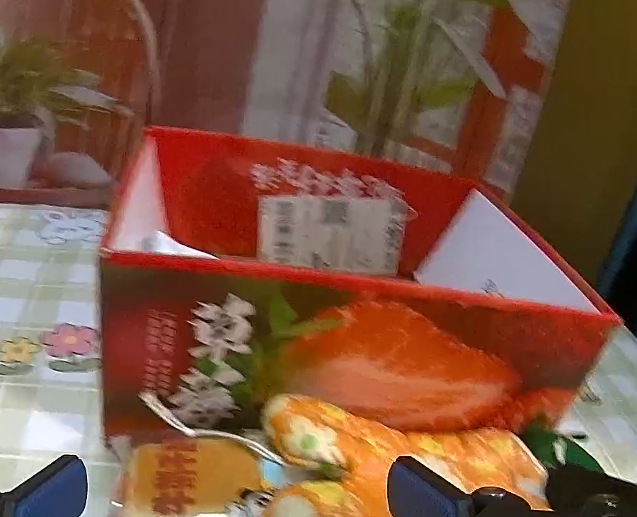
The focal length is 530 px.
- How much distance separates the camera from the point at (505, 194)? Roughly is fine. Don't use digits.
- Seven hundred twenty-seven millimetres
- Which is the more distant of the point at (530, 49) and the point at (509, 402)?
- The point at (530, 49)
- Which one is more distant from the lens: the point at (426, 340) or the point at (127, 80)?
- The point at (127, 80)
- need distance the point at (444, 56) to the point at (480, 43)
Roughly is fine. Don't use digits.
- Fifty-three millimetres
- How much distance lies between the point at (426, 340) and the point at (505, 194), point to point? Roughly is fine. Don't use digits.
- Five hundred twenty-three millimetres
